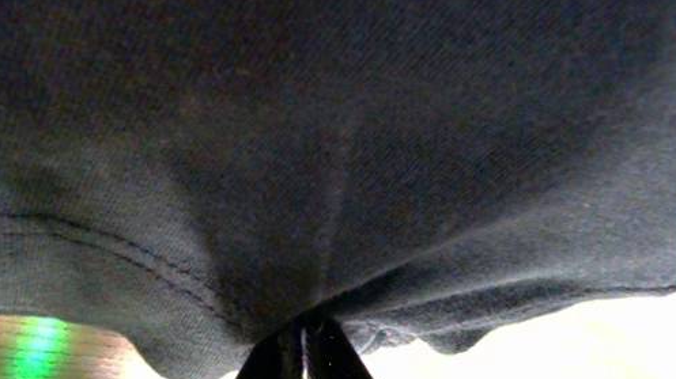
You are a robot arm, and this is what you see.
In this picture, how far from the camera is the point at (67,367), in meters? 0.103m.
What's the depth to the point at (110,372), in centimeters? 11.1cm.
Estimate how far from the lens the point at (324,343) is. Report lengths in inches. 3.0in.
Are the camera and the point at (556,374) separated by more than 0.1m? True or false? True.
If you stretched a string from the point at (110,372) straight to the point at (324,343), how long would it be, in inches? 2.8in.
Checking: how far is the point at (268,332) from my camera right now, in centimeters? 9.6cm.
